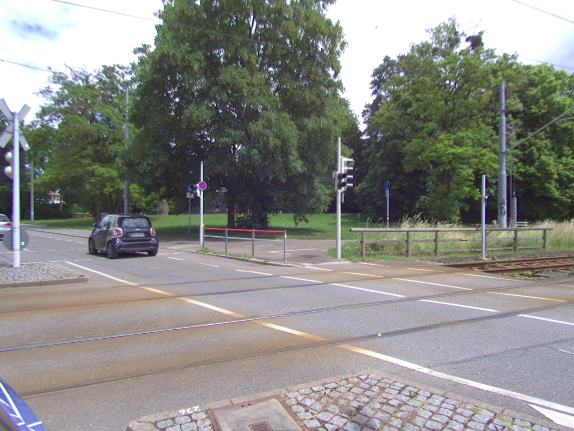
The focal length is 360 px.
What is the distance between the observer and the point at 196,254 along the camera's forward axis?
464 inches

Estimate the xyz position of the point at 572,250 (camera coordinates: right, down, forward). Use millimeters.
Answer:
(11947, 1405, 14941)

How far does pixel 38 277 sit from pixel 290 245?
29.1 ft

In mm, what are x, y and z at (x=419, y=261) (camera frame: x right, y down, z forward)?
(3947, 1317, 10619)

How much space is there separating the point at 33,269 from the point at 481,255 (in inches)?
513

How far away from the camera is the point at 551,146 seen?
3080 centimetres

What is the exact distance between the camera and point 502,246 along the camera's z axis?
14848mm

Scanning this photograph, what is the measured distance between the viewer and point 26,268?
8.06 metres

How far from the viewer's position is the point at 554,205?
99.9 feet

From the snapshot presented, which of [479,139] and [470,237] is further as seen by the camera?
[479,139]

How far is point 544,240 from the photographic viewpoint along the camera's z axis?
16.1m

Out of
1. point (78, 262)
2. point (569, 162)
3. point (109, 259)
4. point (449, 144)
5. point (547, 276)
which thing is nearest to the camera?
point (547, 276)

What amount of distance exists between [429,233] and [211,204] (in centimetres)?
5368

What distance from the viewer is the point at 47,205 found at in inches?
2660

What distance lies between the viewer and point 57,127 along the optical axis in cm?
3710

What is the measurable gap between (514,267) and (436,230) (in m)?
5.85

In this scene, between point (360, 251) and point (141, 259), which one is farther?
point (360, 251)

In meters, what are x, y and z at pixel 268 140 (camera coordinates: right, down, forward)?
(-0.86, -3.51, 17.16)

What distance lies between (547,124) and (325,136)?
2196 cm

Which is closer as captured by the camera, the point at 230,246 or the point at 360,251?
the point at 360,251

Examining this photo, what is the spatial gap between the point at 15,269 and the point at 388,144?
33.5 metres

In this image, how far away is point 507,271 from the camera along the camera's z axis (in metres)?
8.70

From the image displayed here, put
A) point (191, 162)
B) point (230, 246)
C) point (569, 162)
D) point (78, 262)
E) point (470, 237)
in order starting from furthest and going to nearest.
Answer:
point (569, 162), point (191, 162), point (470, 237), point (230, 246), point (78, 262)
